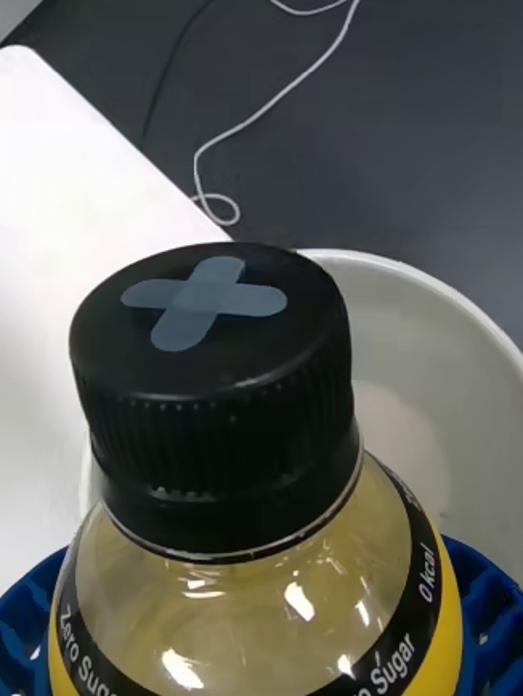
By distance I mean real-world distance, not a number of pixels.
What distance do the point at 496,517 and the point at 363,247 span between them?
103.8 cm

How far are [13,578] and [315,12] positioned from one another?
1.418 m

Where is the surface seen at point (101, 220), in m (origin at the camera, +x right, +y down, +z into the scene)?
(-0.149, -0.120, 0.588)

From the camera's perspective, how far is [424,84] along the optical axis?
4.498ft

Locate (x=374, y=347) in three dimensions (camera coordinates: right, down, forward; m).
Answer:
(0.069, -0.001, 0.386)

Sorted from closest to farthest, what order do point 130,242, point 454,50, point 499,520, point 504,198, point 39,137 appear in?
point 499,520 < point 130,242 < point 39,137 < point 504,198 < point 454,50

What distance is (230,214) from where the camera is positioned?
1.398 m

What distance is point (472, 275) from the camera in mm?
1250

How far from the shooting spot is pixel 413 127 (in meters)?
1.351

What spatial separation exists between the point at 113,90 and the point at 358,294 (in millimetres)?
1441

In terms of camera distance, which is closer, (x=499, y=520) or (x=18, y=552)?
(x=499, y=520)

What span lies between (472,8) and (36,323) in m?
1.294

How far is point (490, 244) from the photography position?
1257mm

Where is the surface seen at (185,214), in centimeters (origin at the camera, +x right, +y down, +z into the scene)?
(-6.9, -12.2, 57.2)

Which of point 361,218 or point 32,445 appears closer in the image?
point 32,445

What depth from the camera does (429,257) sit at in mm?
1278

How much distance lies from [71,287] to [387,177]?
3.053ft

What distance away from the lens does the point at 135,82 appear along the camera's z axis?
5.059 feet

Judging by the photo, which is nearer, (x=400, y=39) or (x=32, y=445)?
(x=32, y=445)

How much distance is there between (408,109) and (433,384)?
3.788 ft

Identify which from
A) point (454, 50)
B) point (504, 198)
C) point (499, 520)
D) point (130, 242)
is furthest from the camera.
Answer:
point (454, 50)

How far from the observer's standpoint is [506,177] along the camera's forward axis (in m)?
1.281

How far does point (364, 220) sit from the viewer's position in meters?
1.325
